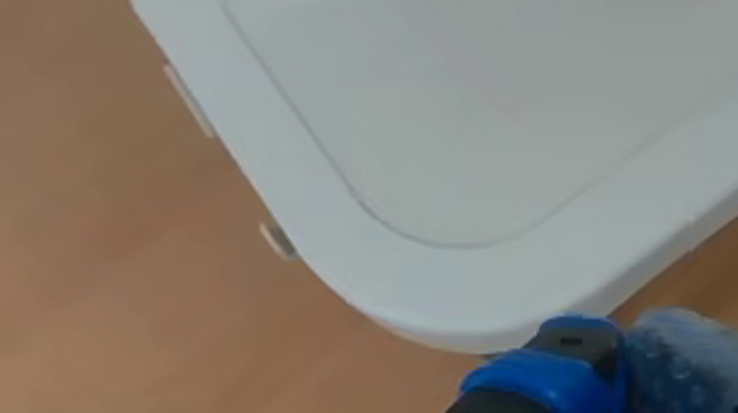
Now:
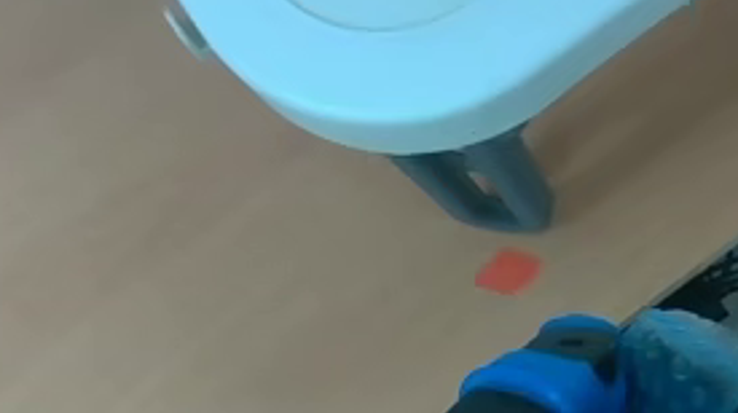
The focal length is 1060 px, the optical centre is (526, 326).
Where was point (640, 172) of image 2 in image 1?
hidden
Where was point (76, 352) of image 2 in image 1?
out of view
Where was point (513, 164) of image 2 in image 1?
hidden
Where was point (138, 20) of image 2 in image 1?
[216, 190]
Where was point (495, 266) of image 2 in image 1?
out of view
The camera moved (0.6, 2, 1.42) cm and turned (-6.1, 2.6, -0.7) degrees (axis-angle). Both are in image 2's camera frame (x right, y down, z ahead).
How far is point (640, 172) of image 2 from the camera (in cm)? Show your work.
Match in image 1: hidden, so can't triangulate
Estimated depth ≈ 46.8 cm
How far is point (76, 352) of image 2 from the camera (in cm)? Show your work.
Match in image 1: out of view, so can't triangulate
Estimated depth ≈ 50.0 cm
